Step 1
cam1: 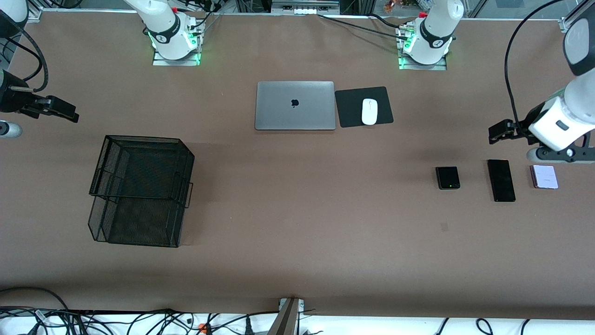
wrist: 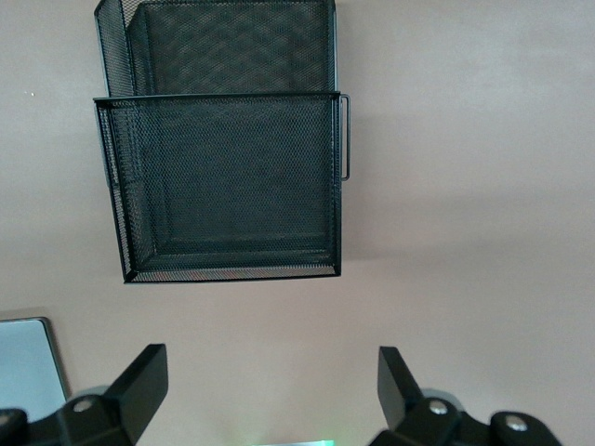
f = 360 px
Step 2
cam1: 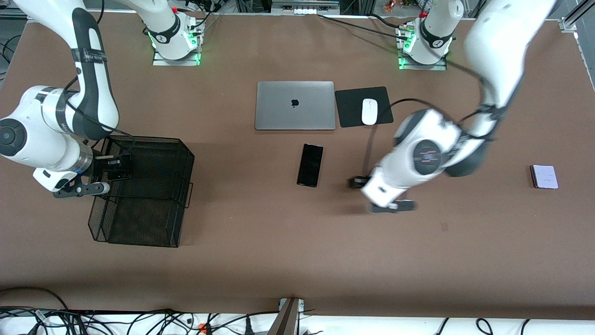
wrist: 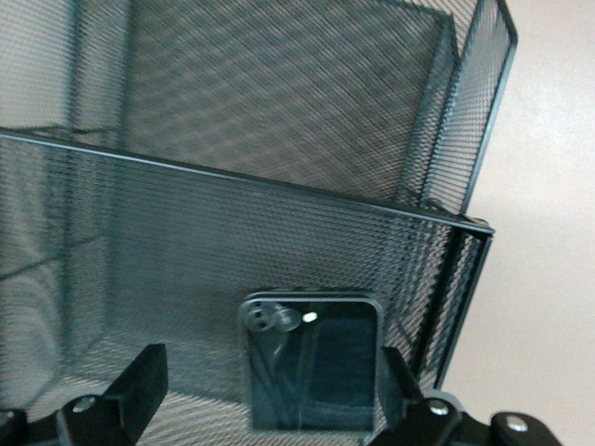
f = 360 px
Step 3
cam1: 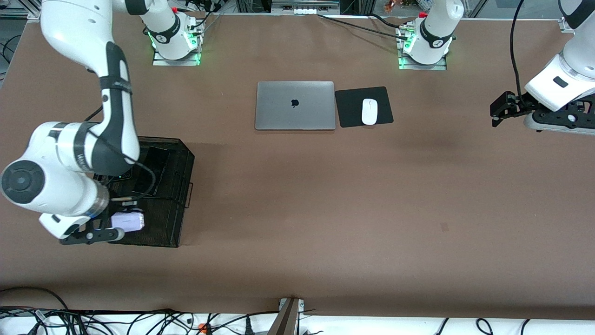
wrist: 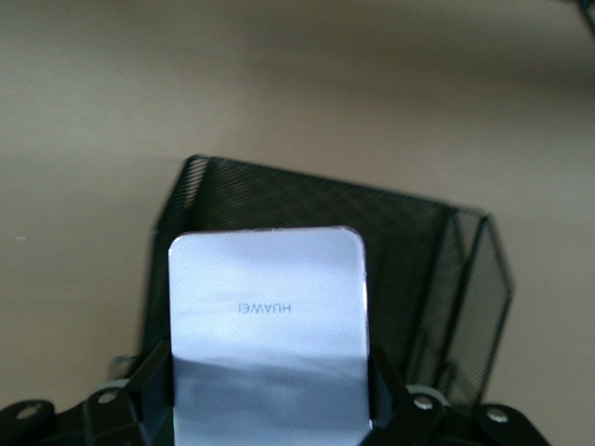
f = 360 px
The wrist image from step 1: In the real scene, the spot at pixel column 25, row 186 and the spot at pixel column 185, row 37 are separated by 318 mm, point to point.
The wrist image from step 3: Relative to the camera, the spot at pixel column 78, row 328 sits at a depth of 354 mm.
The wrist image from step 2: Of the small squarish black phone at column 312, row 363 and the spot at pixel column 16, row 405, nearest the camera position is the small squarish black phone at column 312, row 363.
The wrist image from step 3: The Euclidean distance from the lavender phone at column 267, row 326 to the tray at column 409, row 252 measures 263 mm.
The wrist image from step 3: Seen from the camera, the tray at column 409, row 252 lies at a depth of 363 mm.
